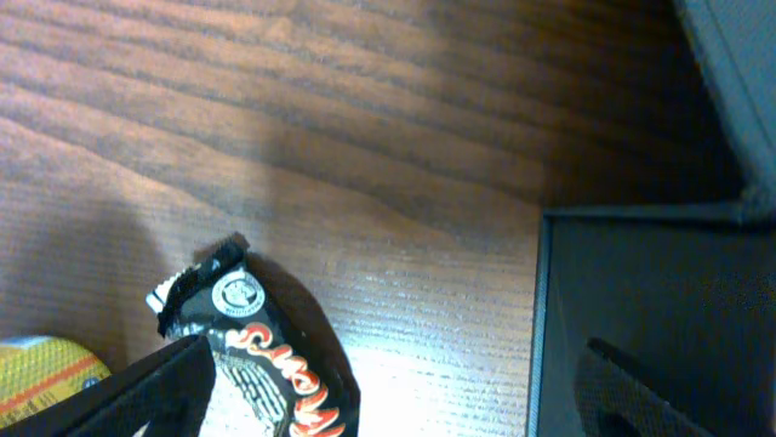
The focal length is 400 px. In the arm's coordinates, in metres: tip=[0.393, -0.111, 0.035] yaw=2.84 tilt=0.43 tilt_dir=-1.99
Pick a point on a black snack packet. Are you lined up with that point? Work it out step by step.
Black snack packet: pixel (211, 302)
Going straight down, the gripper lands at: (381, 310)
Error right in the picture ≈ -0.053 m
Error up in the picture ≈ 0.006 m
Picture right, in the arm's axes = (cos(yaw), sin(yaw)) = (cos(2.84), sin(2.84)) = (-0.955, 0.297)
Picture up, in the arm's axes = (-sin(yaw), cos(yaw)) = (-0.297, -0.955)
Move = error right × picture right + error up × picture up = -0.053 × (-0.955, 0.297) + 0.006 × (-0.297, -0.955) = (0.049, -0.021) m
Goal = tip + move = (0.393, -0.111) + (0.049, -0.021) = (0.442, -0.132) m
Length of the move = √(0.049² + (-0.021)²) = 0.053 m
Lined up (within 0.02 m)? 0.053 ≥ 0.02, so no
